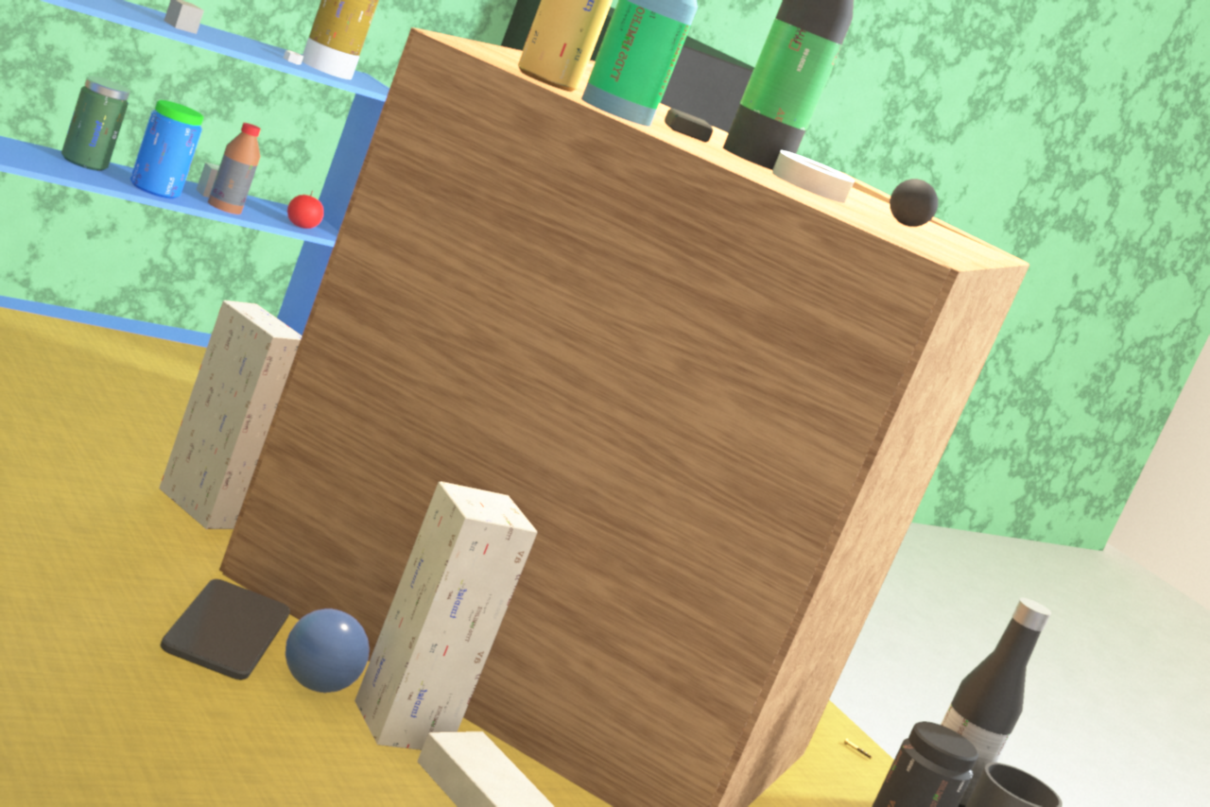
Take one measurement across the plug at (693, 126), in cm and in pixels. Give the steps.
Real size ≈ 4.0 cm
Opposite edges: (666, 116), (711, 134)
Size in pixels = √((711 − 666)² + (134 − 116)²) = 48 px
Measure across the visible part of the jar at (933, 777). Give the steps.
Real size ≈ 6.4 cm
Opposite edges: (894, 759), (963, 792)
Size in pixels = √((963 − 894)² + (792 − 759)²) = 76 px
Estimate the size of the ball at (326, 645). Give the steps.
Real size ≈ 6.5 cm
Opposite edges: (326, 609), (326, 692)
Size in pixels = 692 − 609 = 83 px
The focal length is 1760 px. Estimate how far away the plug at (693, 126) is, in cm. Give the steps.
Distance from the camera = focal length × real size / size in pixels = 1760 × 4.0 / 48 = 146.7 cm
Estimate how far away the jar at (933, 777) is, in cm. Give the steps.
Distance from the camera = focal length × real size / size in pixels = 1760 × 6.4 / 76 = 148.2 cm
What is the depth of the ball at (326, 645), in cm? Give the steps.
Distance from the camera = focal length × real size / size in pixels = 1760 × 6.5 / 83 = 137.8 cm
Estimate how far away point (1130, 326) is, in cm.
611.0
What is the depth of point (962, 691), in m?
1.588
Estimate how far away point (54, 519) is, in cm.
152.9
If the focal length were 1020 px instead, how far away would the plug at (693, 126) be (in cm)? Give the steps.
Distance from the camera = focal length × real size / size in pixels = 1020 × 4.0 / 48 = 85.0 cm
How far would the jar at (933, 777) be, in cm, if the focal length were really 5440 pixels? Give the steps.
Distance from the camera = focal length × real size / size in pixels = 5440 × 6.4 / 76 = 458.1 cm
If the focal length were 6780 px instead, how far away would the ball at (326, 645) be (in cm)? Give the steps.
Distance from the camera = focal length × real size / size in pixels = 6780 × 6.5 / 83 = 531.0 cm
